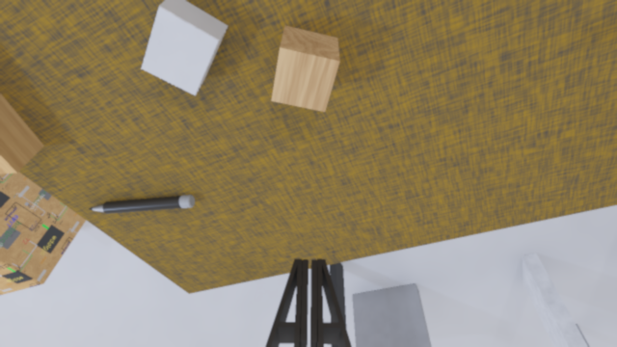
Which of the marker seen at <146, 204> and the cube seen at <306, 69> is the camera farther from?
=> The marker is the more distant one.
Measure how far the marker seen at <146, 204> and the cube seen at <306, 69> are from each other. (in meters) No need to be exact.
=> Roughly 0.22 m.
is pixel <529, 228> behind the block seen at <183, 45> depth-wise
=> yes
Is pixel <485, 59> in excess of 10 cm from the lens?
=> yes
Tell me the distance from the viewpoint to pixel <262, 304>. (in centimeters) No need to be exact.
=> Roughly 209 cm from the viewpoint.
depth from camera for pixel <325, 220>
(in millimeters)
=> Its depth is about 348 mm.
